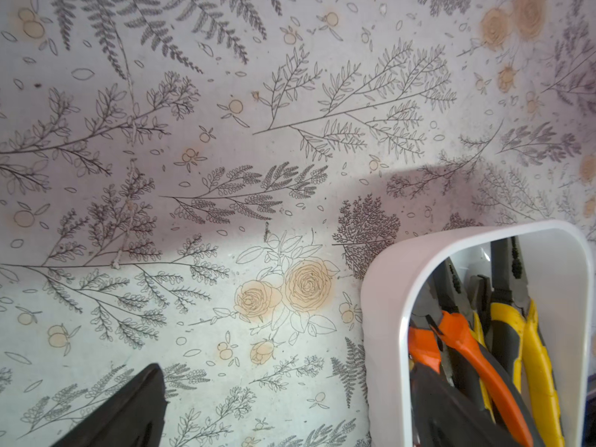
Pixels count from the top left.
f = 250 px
Q: How much space is there between your fingertips and the white plastic storage tub near x=554, y=244? Use millimeters. Answer in JSON.
A: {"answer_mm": 218}
Q: gripper pushed 87 mm where it points... still short of the pliers near x=516, y=339? Answer in JSON.
A: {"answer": false}
Q: sideways offset the pliers near x=516, y=339 vs gripper
Use millimeters. Answer in JSON. Positive means right.
A: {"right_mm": 161}
